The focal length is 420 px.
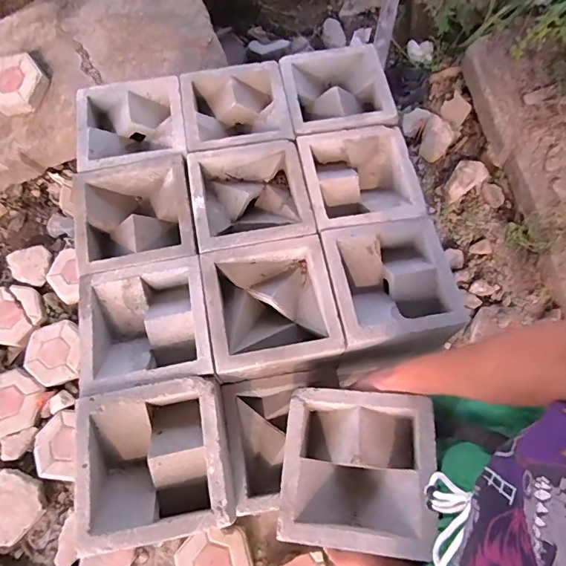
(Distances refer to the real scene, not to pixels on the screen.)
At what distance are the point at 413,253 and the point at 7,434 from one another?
4.233 feet

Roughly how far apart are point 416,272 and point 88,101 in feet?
2.230

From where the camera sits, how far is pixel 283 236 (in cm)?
70.5

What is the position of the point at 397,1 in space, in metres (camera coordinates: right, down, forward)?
(0.430, -1.062, 1.596)

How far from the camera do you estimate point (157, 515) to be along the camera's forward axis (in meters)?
0.570

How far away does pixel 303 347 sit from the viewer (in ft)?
2.109

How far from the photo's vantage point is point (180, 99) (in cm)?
80.2

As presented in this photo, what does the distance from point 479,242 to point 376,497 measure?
1.156 meters

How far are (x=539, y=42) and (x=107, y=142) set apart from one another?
130.4 centimetres

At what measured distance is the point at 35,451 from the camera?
127.2 cm

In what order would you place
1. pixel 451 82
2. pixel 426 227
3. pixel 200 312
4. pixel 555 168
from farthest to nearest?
pixel 451 82
pixel 555 168
pixel 426 227
pixel 200 312

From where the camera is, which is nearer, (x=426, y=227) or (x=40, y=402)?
(x=426, y=227)

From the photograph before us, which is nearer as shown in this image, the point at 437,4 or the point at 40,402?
the point at 40,402

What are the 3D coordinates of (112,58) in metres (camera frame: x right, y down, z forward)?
(-0.588, -0.775, 1.461)

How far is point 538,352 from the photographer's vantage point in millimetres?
415

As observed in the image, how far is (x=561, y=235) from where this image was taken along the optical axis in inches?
50.29

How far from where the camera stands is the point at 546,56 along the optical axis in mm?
1292

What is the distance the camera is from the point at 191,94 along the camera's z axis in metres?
0.810

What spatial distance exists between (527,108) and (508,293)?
59.4cm

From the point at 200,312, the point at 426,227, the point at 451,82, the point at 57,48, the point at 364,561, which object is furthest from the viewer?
the point at 451,82

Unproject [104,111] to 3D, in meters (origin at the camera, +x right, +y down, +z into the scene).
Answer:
(-0.352, -0.337, 0.834)

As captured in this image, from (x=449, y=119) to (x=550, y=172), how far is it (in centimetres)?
46.0

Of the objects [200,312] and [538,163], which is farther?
[538,163]
